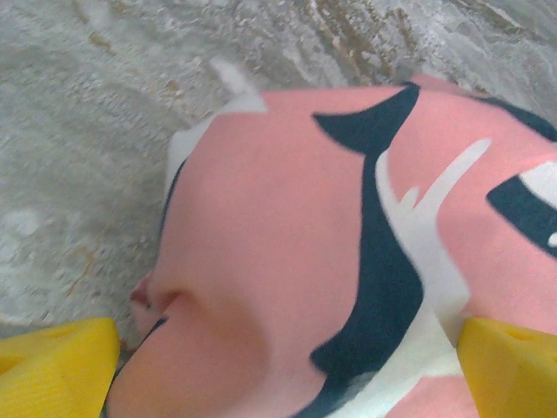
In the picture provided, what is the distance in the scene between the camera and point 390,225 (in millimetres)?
92

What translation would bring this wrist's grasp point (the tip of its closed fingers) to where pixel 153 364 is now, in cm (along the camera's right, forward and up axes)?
(-3.7, 0.1, -0.8)

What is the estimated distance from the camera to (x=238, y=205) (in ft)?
0.295

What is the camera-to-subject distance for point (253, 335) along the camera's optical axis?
83 millimetres

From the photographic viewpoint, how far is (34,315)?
132 mm

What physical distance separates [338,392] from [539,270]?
0.219ft

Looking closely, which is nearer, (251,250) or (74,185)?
(251,250)

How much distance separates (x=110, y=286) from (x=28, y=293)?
1.14 inches

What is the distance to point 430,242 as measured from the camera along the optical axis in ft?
0.303

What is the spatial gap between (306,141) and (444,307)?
5.8cm

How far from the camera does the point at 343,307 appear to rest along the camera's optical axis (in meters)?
0.086

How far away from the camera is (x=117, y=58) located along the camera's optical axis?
0.495ft

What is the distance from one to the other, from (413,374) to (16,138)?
163 mm

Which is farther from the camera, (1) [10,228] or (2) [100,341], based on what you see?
(1) [10,228]

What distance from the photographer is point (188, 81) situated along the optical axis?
165 millimetres

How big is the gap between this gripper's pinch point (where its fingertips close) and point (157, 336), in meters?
0.037

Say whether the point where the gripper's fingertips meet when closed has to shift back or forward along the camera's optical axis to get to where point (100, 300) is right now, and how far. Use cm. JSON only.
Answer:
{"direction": "forward", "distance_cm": 4.9}

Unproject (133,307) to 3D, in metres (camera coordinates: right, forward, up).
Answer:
(-0.063, 0.144, -0.042)

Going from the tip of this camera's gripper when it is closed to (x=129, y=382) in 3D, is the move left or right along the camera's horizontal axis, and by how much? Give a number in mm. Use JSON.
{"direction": "left", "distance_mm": 45}

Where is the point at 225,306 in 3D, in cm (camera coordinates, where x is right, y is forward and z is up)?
(-1.4, 8.6, -2.4)

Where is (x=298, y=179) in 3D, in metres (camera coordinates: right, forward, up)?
(0.004, 0.093, 0.008)

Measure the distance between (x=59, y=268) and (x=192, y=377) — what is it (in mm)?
84

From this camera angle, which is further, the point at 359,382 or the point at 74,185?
the point at 74,185

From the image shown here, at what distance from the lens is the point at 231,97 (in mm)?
174
